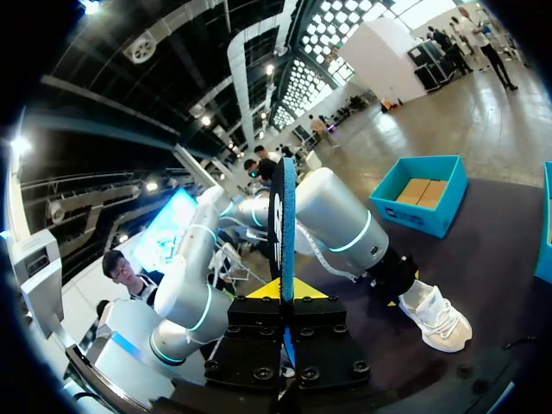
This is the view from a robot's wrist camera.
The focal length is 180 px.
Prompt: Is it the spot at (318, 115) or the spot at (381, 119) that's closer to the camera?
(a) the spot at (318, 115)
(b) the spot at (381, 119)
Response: b

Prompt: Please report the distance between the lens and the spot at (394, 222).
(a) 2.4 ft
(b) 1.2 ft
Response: a

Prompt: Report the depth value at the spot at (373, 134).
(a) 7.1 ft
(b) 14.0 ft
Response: b

